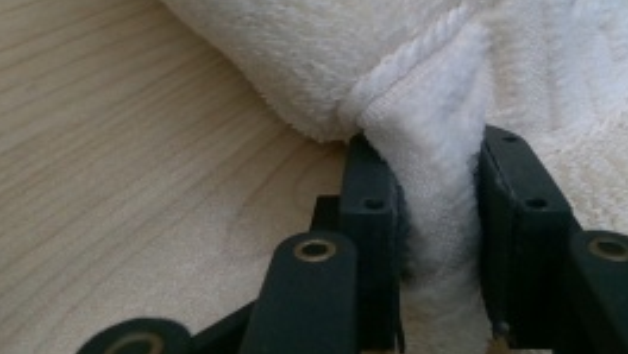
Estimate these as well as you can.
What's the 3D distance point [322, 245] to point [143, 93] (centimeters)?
~7.5 centimeters

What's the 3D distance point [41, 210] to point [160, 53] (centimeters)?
~4.5 centimeters

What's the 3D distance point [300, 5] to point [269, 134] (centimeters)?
~4.6 centimeters

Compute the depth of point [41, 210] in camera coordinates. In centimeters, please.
11.4 centimeters from the camera.

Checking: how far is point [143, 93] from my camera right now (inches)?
5.0 inches from the camera.

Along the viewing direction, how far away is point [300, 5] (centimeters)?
Point [300, 5] sits about 8.5 centimeters away.

